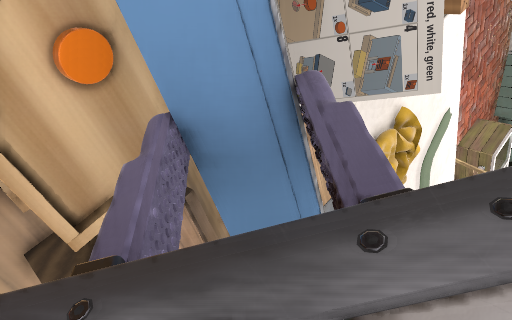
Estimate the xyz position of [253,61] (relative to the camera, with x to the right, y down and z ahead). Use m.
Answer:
(-0.001, -0.035, 0.133)

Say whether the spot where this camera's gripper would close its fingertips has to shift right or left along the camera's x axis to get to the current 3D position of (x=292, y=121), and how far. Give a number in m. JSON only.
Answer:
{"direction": "right", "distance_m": 0.021}

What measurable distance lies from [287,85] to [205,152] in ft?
0.142

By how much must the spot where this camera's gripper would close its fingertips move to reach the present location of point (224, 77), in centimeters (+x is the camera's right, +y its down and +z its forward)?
(-0.5, -1.1, -1.6)

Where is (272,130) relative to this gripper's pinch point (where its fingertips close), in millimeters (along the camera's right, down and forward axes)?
(13, 7, 0)

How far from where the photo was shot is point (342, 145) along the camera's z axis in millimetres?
100

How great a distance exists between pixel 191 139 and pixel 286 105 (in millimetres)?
40

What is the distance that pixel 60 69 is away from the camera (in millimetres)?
272

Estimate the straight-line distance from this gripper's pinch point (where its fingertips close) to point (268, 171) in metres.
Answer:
0.029

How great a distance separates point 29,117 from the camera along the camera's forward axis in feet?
0.896

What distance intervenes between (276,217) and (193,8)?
0.336 ft

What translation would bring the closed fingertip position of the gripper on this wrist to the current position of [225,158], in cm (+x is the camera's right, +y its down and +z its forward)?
(-0.6, 1.8, 0.6)

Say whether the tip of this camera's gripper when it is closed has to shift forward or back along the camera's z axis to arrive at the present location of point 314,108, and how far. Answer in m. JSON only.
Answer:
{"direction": "back", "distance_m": 0.031}

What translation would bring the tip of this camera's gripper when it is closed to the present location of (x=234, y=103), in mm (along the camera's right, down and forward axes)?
(-1, -3, -9)

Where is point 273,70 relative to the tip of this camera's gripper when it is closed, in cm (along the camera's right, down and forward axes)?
(1.3, -1.4, -1.5)

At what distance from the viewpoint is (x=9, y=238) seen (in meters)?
0.441

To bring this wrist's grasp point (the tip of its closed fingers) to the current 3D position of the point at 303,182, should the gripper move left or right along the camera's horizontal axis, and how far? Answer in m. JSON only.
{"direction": "right", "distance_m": 0.028}

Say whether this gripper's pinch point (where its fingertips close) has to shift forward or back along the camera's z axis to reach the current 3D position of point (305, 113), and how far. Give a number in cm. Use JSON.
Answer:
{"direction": "back", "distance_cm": 2.9}

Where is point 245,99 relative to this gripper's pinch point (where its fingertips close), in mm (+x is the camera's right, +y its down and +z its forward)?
(3, -4, -10)

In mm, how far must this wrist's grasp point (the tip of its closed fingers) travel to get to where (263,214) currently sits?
54
